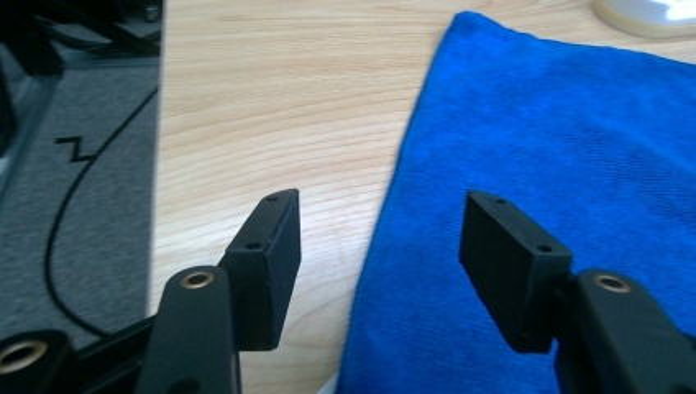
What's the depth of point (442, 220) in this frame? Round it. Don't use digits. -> Seven inches.
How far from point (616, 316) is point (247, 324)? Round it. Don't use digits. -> Three inches.
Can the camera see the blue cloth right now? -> Yes.
